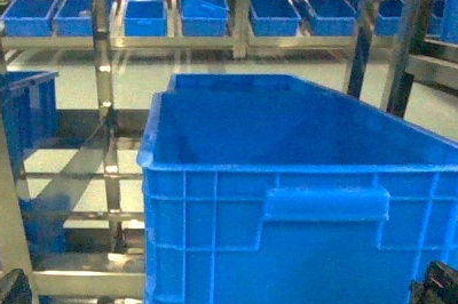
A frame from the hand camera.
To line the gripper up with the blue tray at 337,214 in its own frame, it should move 122mm to the right and 153mm down.
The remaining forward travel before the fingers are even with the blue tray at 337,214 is 249mm.
